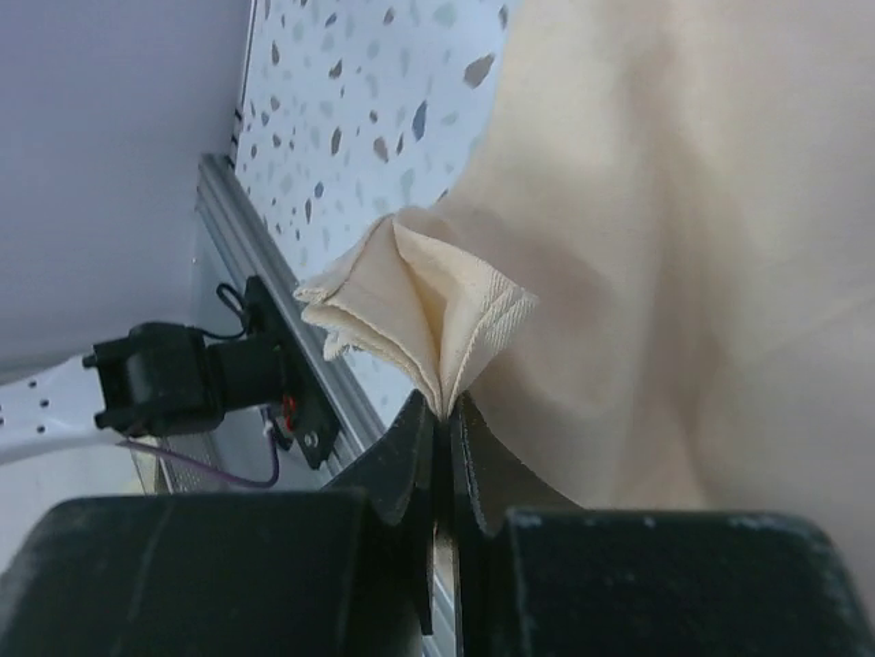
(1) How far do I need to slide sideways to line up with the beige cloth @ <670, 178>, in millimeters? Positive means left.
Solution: -82
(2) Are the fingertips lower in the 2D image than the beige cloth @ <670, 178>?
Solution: yes
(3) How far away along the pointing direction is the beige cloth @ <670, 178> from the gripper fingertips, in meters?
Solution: 0.086
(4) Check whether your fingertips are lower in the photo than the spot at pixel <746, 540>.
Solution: no
